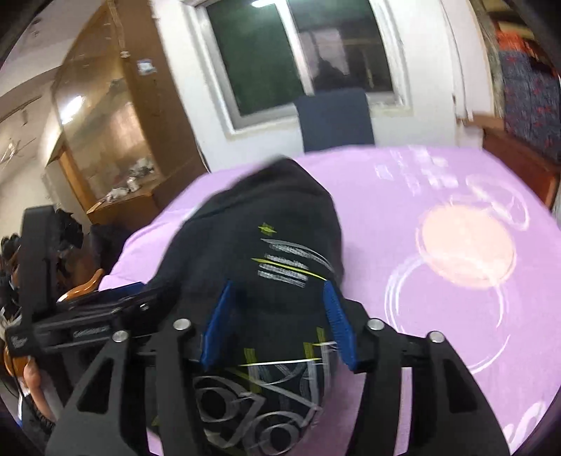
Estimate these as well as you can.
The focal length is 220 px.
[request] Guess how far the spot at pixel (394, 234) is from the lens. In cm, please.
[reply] approximately 23.8 centimeters
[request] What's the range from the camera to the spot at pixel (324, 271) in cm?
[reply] approximately 13.8 centimeters
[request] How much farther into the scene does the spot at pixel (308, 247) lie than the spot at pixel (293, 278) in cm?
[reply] approximately 2.0 centimeters
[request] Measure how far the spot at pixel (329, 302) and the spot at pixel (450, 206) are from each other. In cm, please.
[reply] approximately 27.6 centimeters
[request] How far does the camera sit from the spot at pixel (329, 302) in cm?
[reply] approximately 10.3 centimeters
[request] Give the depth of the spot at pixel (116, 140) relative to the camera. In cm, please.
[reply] approximately 107.7 centimeters
